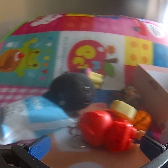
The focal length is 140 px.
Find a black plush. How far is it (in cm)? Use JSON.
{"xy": [73, 90], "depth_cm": 22.7}
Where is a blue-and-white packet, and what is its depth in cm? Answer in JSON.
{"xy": [28, 119], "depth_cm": 17.4}
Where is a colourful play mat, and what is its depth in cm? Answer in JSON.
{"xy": [23, 95], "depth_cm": 30.3}
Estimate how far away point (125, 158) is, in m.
0.185
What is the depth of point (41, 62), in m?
0.367
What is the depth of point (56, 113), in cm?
19.4
